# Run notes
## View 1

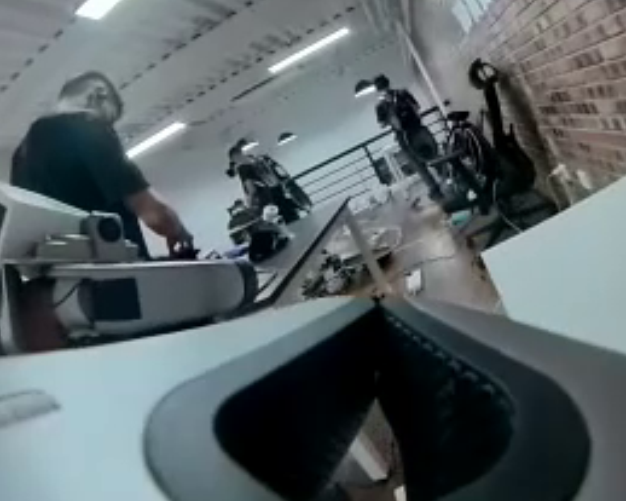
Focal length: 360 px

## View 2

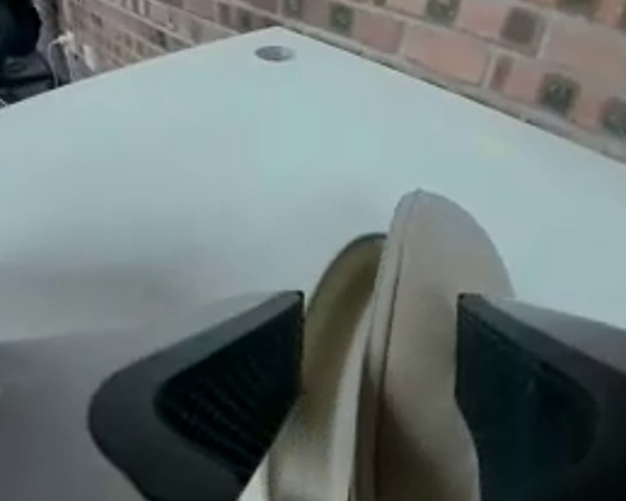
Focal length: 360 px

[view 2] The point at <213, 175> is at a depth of 0.30 m.
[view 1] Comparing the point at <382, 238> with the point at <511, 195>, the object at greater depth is the point at <382, 238>.
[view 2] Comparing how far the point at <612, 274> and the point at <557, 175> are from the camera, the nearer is the point at <612, 274>.
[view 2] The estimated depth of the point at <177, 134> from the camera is 0.33 m.
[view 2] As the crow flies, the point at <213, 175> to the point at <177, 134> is 0.07 m.
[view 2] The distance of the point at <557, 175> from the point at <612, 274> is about 0.12 m.
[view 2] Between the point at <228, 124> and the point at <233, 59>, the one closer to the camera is the point at <228, 124>.
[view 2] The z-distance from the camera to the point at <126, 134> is 0.32 m.
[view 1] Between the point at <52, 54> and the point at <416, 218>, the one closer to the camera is the point at <52, 54>.
